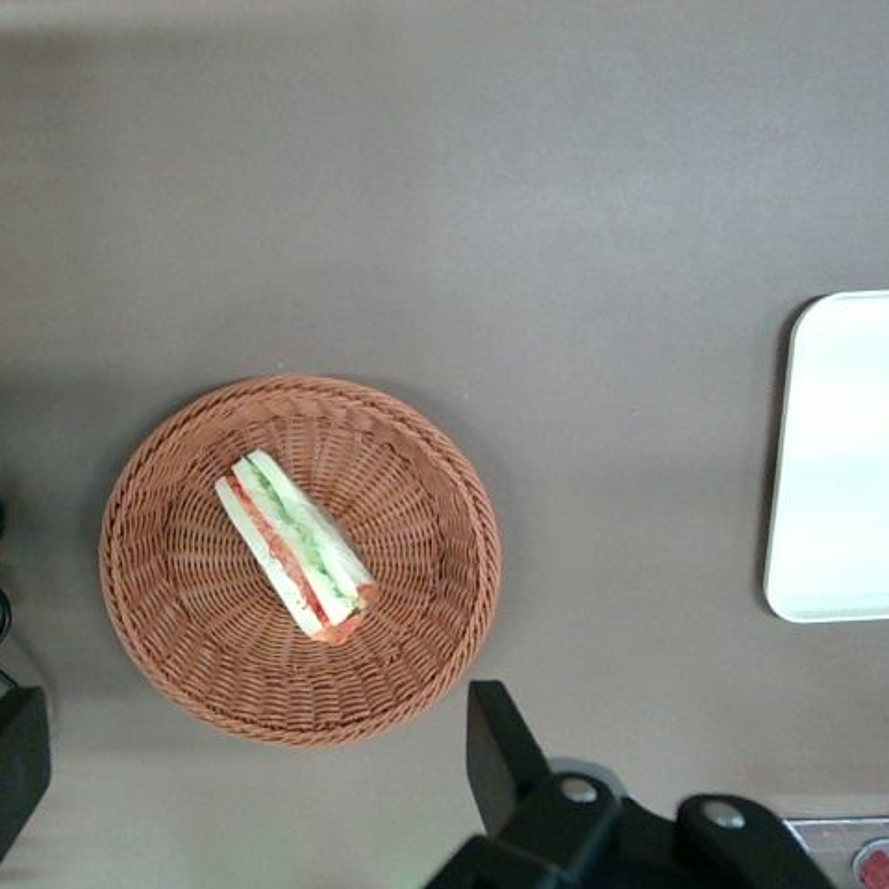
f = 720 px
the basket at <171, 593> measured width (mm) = 293
